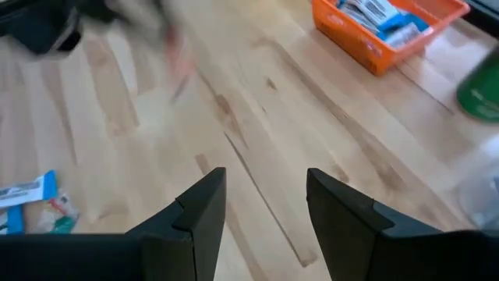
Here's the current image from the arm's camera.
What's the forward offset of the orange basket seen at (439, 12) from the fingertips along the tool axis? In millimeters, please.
The orange basket seen at (439, 12): 239 millimeters.
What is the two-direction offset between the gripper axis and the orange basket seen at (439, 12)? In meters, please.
To center the orange basket seen at (439, 12) on the tool axis, the gripper moves 0.216 meters to the right and 0.092 meters up.
